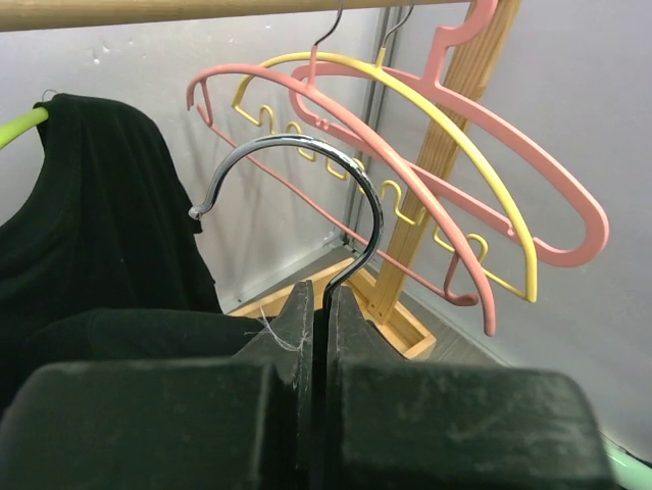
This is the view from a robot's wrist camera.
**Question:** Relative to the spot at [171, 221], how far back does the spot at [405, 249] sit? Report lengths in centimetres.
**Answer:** Roughly 21.1 cm.

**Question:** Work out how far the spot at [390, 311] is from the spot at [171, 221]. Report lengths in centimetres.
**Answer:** Estimated: 44.3 cm.

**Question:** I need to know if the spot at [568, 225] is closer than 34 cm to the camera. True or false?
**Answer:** false

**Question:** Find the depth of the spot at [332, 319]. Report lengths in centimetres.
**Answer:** Looks like 10.6 cm.

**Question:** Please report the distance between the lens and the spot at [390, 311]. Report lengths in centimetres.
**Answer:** Its depth is about 72.6 cm.

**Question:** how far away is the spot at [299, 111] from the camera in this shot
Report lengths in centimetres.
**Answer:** 54.1 cm from the camera.

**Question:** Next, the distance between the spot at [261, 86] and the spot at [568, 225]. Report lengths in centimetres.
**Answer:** Approximately 49.6 cm.

